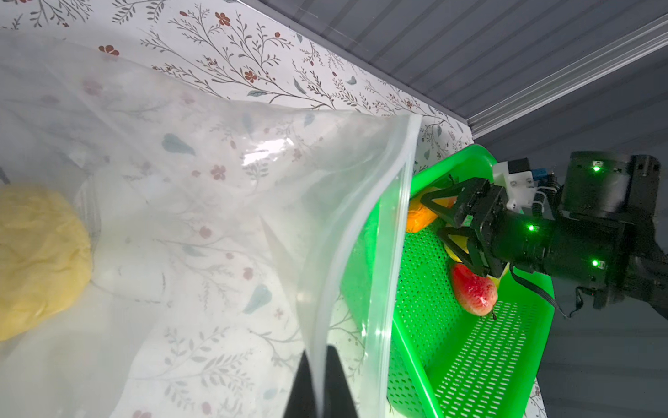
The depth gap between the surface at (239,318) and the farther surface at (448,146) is 36.5 centimetres.
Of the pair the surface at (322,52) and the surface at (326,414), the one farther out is the surface at (322,52).
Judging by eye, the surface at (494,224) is 37.4 centimetres from the camera.
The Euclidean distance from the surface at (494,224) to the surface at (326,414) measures 35.8 centimetres.
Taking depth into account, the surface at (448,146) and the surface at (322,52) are 33.3 centimetres apart.
